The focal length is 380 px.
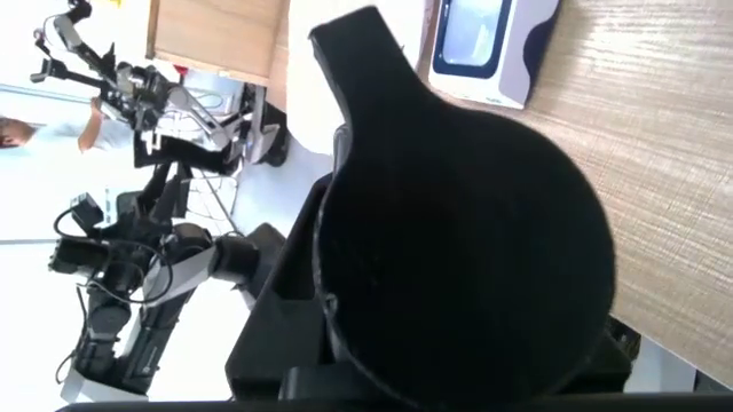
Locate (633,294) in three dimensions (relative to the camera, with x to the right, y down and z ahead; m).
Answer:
(0.206, 0.070, 0.282)

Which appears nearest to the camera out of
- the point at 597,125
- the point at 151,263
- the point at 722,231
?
the point at 722,231

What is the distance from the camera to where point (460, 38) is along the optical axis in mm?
355

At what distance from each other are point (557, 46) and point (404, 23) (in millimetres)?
174

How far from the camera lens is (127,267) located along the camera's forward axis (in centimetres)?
55.3

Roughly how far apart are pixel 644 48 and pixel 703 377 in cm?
24.2

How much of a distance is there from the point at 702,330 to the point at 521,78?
0.778ft

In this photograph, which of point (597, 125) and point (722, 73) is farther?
point (597, 125)

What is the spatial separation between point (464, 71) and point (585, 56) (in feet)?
0.34

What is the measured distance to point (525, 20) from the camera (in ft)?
1.05

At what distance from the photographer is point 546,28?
0.34 metres

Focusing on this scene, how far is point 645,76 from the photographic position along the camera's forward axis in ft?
0.93

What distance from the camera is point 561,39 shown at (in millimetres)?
339

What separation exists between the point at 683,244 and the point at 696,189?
0.129 ft

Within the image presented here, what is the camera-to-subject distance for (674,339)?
26.1 cm

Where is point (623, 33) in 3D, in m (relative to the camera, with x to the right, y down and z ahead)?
(0.210, -0.138, 0.298)

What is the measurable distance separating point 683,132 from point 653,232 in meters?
0.07

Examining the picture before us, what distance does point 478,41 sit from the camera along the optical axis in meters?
0.34

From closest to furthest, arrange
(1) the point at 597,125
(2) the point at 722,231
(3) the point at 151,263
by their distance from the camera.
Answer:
(2) the point at 722,231, (1) the point at 597,125, (3) the point at 151,263

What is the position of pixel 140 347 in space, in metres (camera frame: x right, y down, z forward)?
(-0.337, 0.216, 0.552)

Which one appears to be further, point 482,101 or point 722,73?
point 482,101

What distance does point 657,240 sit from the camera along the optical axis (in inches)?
10.72
